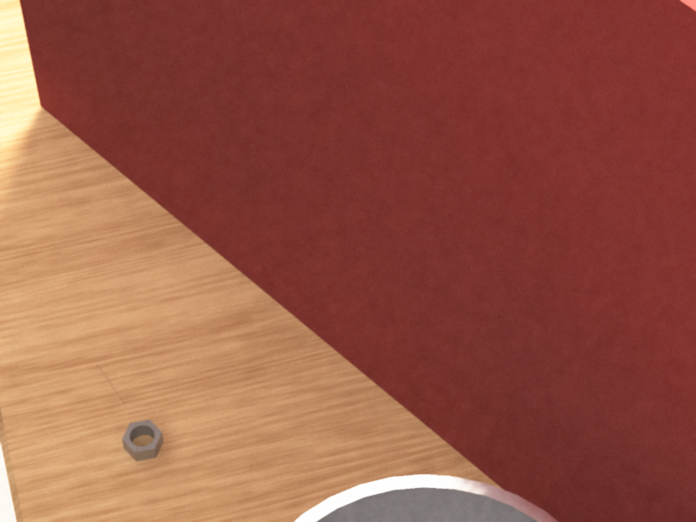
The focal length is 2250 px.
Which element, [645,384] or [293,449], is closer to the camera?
[645,384]

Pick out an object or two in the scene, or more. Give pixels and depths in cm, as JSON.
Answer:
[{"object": "nut", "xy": [139, 431], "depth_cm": 62.0}]

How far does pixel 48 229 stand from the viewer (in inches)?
26.14

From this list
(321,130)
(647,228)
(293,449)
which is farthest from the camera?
(293,449)

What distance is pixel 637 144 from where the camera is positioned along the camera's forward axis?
1.500ft

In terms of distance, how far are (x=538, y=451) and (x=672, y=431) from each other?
2.58 inches

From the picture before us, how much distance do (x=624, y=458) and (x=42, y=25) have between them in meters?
0.221

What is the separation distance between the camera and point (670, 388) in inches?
20.00

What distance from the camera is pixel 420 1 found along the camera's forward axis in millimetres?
486

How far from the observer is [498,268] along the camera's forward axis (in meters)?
0.534

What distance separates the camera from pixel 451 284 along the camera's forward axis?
557mm

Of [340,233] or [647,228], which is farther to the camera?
[340,233]

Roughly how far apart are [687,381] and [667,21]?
0.106 meters

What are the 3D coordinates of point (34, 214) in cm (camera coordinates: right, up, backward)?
(-9.3, 1.4, -66.7)

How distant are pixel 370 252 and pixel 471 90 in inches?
3.82

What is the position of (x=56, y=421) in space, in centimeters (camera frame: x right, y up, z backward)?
(-8.1, -4.5, -62.5)

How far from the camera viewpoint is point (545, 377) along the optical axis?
55.0cm

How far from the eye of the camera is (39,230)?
0.664 metres
